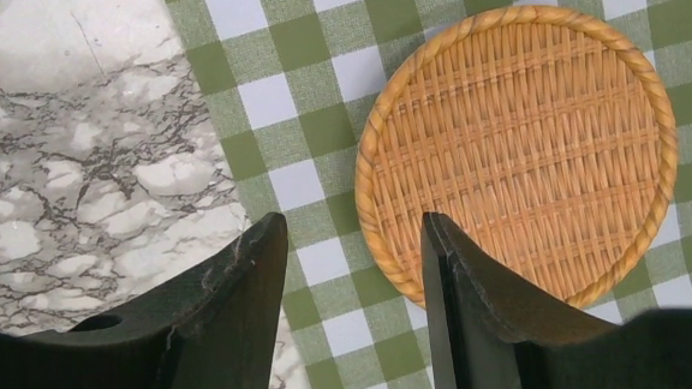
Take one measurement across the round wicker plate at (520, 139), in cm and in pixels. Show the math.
Physical span: about 17.5 cm
Opposite edges: (358, 156), (676, 156)
Span in pixels = 676 - 358 = 318 px
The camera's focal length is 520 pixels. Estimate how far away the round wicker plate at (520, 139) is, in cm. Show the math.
Depth = focal length * physical span / span in pixels = 520 * 17.5 / 318 = 28.6 cm
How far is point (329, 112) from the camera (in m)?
0.28
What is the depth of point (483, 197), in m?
0.29
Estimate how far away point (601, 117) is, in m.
0.28
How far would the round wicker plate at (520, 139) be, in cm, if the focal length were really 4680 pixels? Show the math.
Depth = focal length * physical span / span in pixels = 4680 * 17.5 / 318 = 257.5 cm
